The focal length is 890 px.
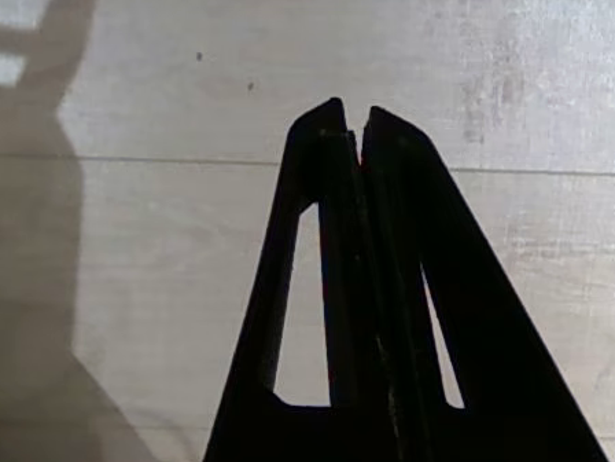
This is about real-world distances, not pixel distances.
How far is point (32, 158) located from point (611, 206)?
391mm

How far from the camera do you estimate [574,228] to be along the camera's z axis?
0.610 metres

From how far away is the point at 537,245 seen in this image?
61.3 centimetres

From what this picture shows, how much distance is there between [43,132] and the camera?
0.579 metres

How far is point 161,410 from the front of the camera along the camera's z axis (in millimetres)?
641

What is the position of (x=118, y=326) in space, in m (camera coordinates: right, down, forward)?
(-0.132, 0.065, 0.622)

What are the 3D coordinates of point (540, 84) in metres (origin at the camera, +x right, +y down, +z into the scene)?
(0.152, -0.097, 0.579)

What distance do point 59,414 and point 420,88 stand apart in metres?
0.342

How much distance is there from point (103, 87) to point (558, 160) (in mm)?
305

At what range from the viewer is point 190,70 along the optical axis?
57.0 cm

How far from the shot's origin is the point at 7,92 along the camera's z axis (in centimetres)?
57.1

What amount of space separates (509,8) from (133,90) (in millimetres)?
249

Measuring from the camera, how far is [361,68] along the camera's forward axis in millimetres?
572

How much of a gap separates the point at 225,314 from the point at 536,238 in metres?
0.219

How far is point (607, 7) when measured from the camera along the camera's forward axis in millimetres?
566

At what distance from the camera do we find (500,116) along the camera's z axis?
0.584 m

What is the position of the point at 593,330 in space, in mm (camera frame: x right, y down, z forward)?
(200, 68, 633)

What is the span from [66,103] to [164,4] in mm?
92
